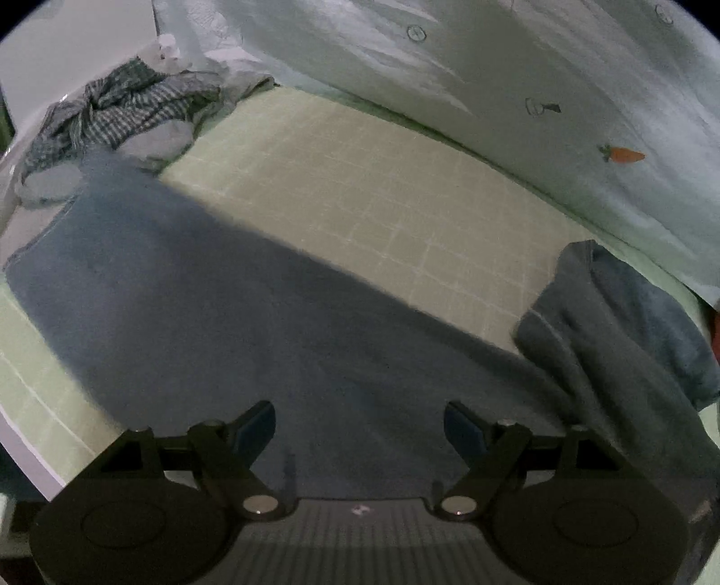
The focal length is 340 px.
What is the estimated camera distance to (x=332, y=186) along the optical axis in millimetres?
364

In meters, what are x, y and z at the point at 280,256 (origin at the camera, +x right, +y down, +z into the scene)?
(-0.071, -0.062, 0.291)

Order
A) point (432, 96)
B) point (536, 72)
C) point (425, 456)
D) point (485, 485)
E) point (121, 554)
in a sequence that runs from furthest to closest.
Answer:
1. point (432, 96)
2. point (536, 72)
3. point (425, 456)
4. point (485, 485)
5. point (121, 554)

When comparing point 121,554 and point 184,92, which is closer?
point 121,554

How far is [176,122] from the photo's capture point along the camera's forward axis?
1.101ft

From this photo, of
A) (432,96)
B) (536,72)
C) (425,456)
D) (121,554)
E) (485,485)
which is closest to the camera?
(121,554)

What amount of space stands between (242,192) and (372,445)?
0.968 feet

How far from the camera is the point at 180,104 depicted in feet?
1.091

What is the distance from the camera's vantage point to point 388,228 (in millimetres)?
344

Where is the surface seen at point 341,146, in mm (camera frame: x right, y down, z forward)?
(-24, -246, 412)

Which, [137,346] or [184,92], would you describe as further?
[184,92]

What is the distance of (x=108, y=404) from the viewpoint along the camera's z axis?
19.9cm

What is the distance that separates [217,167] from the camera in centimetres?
35.2

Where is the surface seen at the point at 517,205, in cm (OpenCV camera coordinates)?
(23.2, -17.4, 42.4)

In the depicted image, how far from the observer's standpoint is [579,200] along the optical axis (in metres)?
0.419

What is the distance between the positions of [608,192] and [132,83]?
0.714 meters

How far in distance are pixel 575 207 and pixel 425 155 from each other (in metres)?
0.264

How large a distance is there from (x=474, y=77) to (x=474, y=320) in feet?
1.132

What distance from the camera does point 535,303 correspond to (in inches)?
12.94

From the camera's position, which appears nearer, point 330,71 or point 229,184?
point 229,184

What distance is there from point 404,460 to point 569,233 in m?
0.424

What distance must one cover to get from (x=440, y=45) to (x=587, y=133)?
23.6 cm

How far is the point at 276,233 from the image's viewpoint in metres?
0.313
